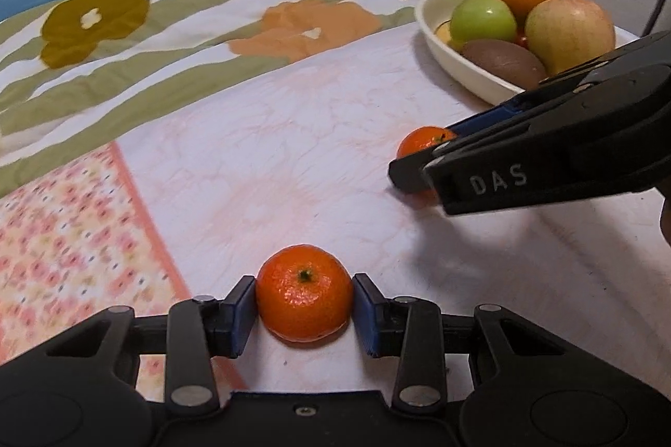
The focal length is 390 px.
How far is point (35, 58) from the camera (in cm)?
61.6
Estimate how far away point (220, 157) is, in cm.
21.6
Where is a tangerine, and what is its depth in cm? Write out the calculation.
Position in the image: (302, 289)
Opposite edges: (296, 245), (312, 341)
Size in pixels = sqrt((312 - 296)^2 + (341 - 245)^2) = 97 px
Actual size: about 3.6 cm
Distance = focal length * actual size / size in pixels = 390 * 3.6 / 97 = 14.5 cm
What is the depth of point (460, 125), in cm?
18.6
